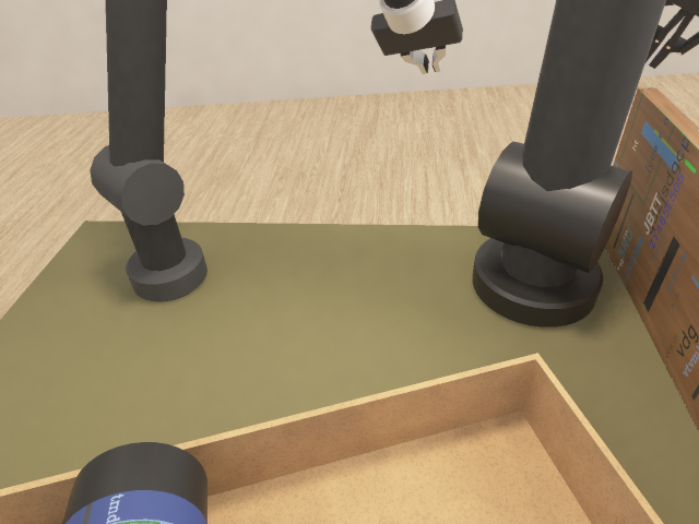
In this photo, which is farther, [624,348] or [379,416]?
[624,348]

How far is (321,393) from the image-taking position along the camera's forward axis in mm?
486

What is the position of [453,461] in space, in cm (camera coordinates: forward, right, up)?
(42.3, 8.8, -16.8)

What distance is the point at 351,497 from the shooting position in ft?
1.32

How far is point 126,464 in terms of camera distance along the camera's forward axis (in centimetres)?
31.6

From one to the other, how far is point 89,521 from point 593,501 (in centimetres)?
34.0

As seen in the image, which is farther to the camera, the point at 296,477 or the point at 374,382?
the point at 374,382

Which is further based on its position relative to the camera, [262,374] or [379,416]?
[262,374]

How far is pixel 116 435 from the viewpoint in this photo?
46.0 cm

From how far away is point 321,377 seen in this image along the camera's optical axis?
50.1cm

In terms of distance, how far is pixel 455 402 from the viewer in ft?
1.38

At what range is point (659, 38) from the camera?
0.62m

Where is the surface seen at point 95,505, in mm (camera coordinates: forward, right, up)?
(291, -147, -141)

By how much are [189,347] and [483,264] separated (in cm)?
33.7

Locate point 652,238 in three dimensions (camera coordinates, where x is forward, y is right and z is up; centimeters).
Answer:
(52.8, 31.8, 2.5)

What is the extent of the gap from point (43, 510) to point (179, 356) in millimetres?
189

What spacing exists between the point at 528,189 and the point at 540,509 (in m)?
0.28

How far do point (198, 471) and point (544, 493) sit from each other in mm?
267

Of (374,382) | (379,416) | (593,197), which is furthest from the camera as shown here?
(374,382)

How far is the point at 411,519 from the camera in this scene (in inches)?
15.28

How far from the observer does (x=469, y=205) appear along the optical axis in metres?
2.23

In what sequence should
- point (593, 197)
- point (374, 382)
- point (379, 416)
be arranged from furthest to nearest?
point (374, 382)
point (593, 197)
point (379, 416)

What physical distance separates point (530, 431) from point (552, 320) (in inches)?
5.29
